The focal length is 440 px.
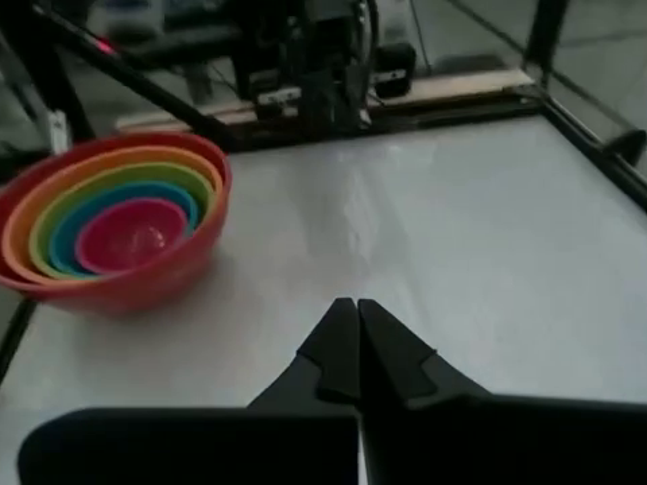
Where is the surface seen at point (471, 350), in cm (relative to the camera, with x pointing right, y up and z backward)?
(14.8, -10.9, -44.7)

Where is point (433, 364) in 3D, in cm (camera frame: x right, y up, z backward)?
(1.7, -1.9, -7.0)

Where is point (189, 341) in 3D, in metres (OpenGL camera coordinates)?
(-0.146, -0.108, -0.468)

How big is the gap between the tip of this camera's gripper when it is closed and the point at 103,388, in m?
0.41

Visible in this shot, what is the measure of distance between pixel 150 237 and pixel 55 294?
0.17 m

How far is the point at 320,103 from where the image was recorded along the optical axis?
0.50m

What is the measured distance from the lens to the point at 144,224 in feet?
1.85

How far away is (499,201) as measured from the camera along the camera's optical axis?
63.3 cm

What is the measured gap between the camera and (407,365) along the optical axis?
0.07 m

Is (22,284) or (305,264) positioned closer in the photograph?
(22,284)

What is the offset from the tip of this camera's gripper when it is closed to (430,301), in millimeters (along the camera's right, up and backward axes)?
(115, -47, -389)

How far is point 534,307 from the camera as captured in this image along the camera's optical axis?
485 mm

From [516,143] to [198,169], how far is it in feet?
1.75

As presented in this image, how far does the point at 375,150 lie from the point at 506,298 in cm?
36.0

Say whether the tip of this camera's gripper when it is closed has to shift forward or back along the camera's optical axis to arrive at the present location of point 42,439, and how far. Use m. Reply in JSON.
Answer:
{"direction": "back", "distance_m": 0.076}

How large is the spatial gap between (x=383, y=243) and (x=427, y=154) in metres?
0.24

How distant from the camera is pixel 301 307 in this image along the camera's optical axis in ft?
1.64

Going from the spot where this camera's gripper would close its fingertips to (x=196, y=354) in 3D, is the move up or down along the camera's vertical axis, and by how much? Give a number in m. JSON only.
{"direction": "down", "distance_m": 0.100}

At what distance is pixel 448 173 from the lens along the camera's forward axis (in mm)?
696

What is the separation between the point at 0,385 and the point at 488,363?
1.635 feet

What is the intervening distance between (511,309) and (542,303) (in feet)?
0.12

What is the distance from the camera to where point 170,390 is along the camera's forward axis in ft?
1.39

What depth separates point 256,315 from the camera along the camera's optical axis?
0.49 metres
